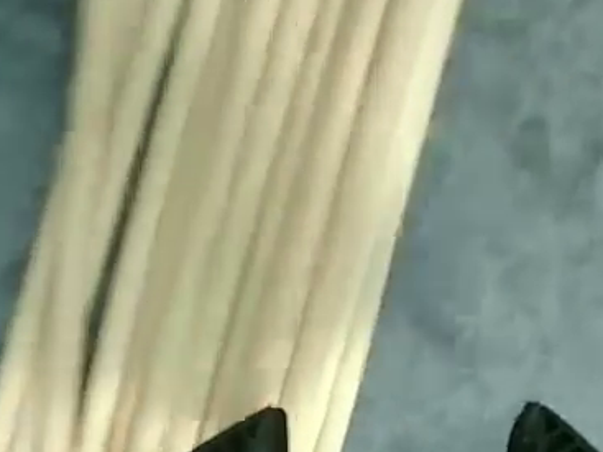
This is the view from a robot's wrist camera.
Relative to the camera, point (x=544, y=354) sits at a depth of 14.1 cm.
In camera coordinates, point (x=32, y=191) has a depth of 12.7 cm.
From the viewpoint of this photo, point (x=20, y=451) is 12.7 cm away.
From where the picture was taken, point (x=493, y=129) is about 13.5 cm away.
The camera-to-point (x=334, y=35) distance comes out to 12.2 cm.
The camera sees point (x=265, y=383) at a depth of 12.7 cm.
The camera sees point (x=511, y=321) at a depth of 13.9 cm.
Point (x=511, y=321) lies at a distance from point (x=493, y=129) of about 3.6 cm.
